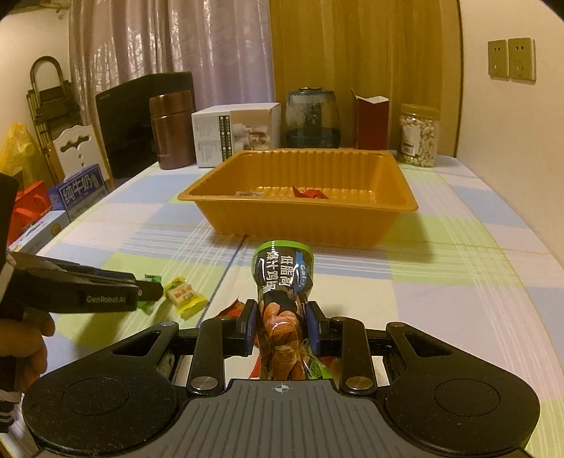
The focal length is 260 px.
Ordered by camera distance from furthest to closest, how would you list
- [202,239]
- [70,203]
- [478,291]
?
[70,203] → [202,239] → [478,291]

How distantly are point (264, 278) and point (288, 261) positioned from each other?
1.8cm

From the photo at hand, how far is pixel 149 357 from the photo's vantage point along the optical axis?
0.063 metres

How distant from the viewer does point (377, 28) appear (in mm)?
461

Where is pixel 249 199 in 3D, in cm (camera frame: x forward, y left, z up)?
(27.5, 3.4, 4.6)

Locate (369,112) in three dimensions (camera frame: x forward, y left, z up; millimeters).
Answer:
(479, -183, 272)

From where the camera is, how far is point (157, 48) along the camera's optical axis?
46.68 inches

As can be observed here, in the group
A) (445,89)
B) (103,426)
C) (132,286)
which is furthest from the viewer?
(445,89)

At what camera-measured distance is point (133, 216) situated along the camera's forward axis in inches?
16.10

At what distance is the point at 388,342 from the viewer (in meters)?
0.080

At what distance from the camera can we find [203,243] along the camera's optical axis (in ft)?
1.091

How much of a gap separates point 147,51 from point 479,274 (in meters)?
1.952

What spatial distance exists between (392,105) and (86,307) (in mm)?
720

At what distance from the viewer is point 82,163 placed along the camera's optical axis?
111.4cm

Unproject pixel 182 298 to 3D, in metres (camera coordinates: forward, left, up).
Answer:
(0.235, 0.094, -0.053)

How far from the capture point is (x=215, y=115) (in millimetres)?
515

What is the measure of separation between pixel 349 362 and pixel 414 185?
1.525 ft

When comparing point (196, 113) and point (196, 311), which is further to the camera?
point (196, 113)

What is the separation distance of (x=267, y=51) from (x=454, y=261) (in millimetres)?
1445

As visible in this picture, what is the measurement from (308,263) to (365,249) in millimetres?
151

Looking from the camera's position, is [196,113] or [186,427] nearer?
[186,427]

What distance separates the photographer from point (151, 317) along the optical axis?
0.228 metres
